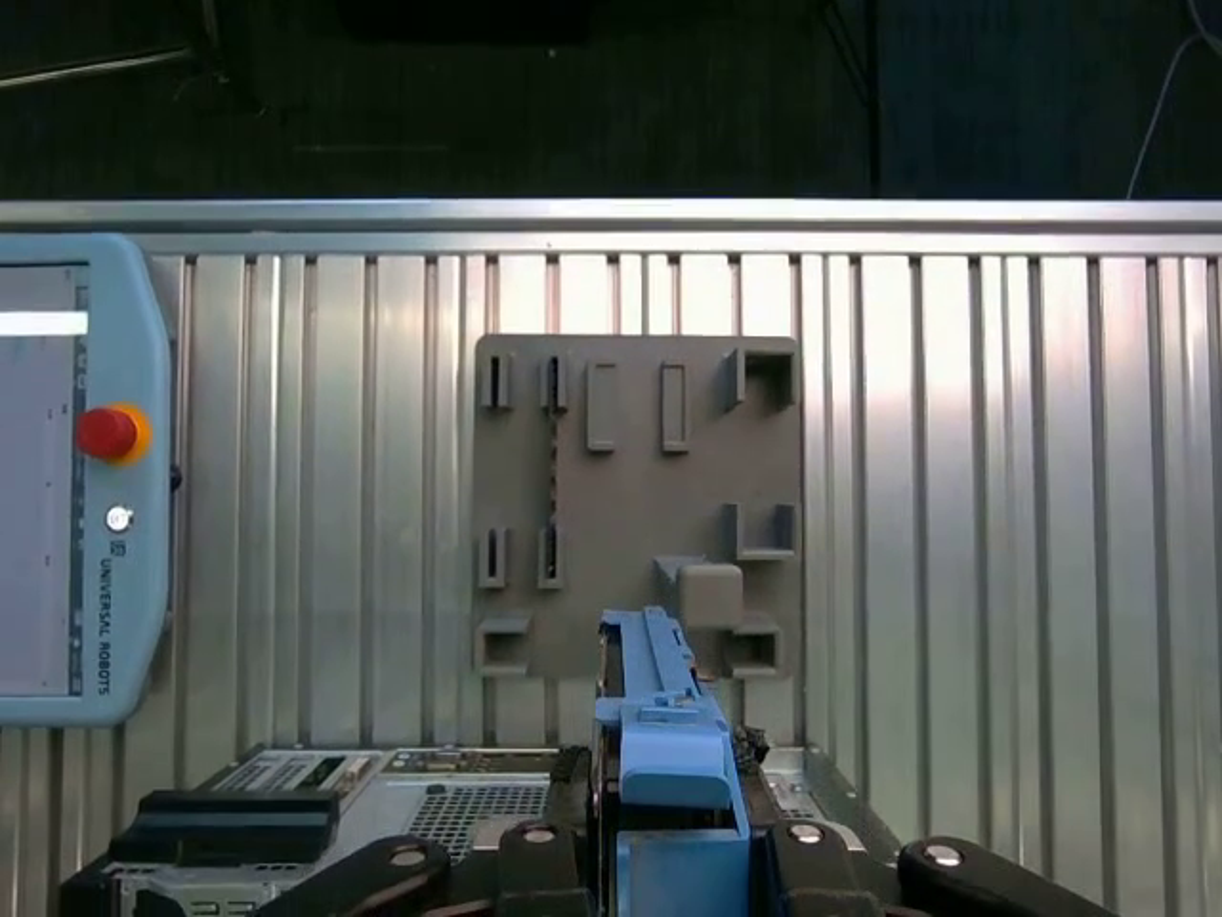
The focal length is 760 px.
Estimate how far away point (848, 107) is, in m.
1.32
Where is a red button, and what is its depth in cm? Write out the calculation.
Position in the image: (107, 434)
Opposite edges: (106, 407), (106, 459)
Size in pixels = 459 - 407 = 52 px
Physical size ≈ 2.9 cm
Distance = focal length × physical size / size in pixels = 760 × 2.9 / 52 = 42.4 cm
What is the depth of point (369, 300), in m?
0.49
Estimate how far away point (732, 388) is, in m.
0.46
